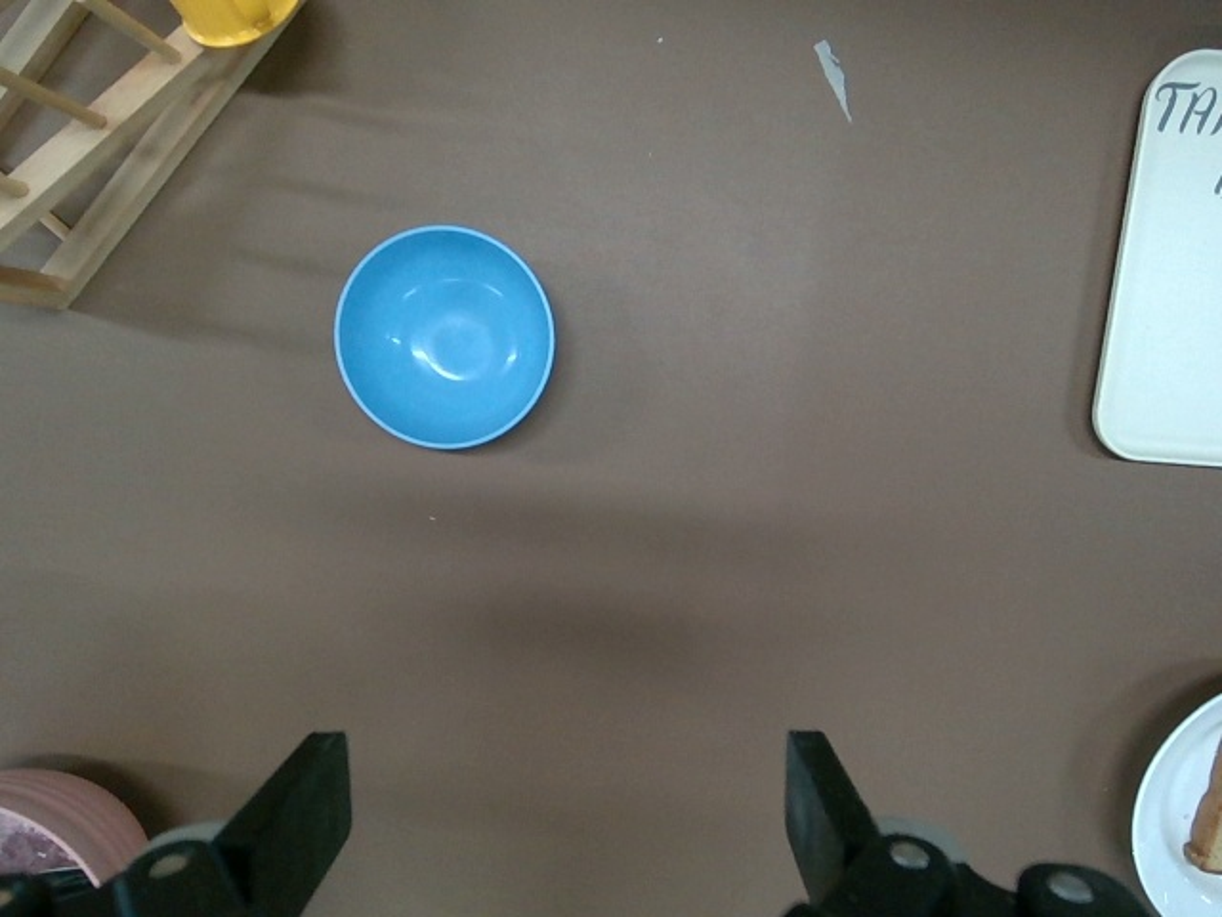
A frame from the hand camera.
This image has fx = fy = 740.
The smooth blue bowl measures 13.3cm across.
